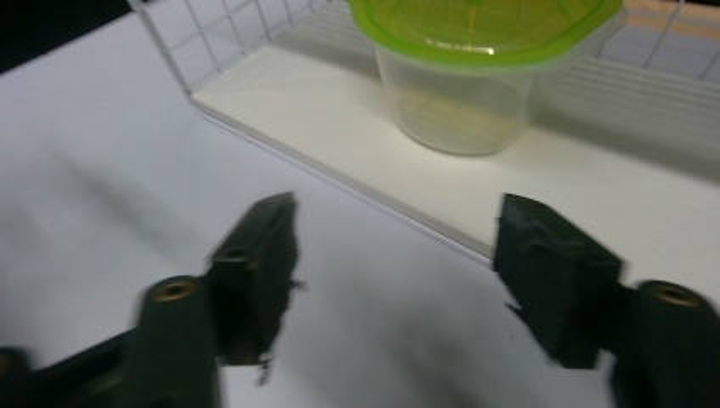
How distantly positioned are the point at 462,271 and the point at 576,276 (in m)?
0.10

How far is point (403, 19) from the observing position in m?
0.16

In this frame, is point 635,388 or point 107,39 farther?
point 107,39

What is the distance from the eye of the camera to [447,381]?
0.446 ft

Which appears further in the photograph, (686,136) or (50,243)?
(50,243)

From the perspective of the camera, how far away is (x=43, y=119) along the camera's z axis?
0.919ft

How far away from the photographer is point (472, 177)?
17.5cm

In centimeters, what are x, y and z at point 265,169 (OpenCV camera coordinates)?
(-5.5, -2.1, 21.8)

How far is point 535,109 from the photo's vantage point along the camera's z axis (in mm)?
195

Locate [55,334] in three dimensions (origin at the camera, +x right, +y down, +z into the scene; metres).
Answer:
(-0.138, 0.059, 0.166)

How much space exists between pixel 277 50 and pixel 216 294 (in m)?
0.24

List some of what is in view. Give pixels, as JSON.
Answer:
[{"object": "tub", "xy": [466, 87]}]

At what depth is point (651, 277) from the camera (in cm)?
13.5

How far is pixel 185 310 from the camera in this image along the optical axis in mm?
63

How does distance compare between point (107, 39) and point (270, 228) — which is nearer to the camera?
point (270, 228)

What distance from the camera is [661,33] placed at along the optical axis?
25.6 cm

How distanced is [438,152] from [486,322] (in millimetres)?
85

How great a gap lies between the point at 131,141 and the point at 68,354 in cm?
14.4
